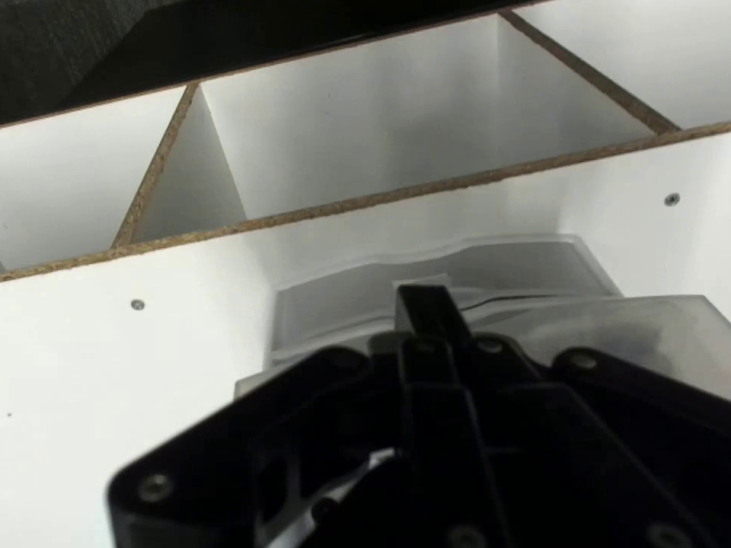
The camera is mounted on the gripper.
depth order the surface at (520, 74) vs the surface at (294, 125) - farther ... The surface at (294, 125)
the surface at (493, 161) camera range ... 61 cm
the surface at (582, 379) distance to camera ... 12 cm
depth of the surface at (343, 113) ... 57 cm
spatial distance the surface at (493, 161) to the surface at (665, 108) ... 18 cm
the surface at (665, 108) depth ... 60 cm
